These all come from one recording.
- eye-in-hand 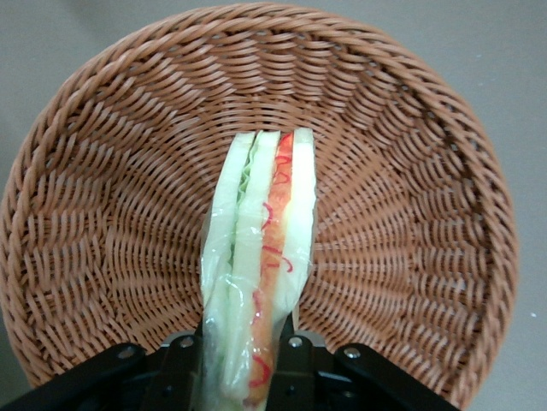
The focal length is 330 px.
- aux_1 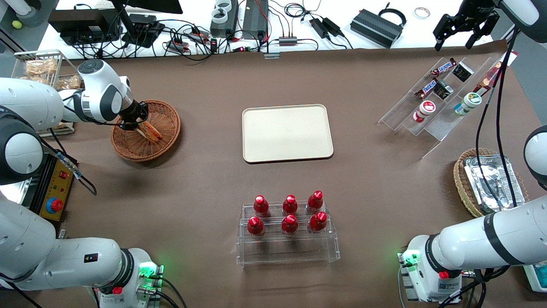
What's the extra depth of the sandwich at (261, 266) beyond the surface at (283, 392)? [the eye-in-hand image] 5.7 cm
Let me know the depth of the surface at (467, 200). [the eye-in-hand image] 19.0 cm
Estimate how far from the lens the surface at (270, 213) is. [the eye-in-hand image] 15.7 cm
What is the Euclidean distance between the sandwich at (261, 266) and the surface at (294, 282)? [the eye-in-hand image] 1.7 cm
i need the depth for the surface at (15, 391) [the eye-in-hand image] 25.1 cm
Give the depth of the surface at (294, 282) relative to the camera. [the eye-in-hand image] 14.4 cm
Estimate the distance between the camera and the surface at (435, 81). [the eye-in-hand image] 17.4 cm
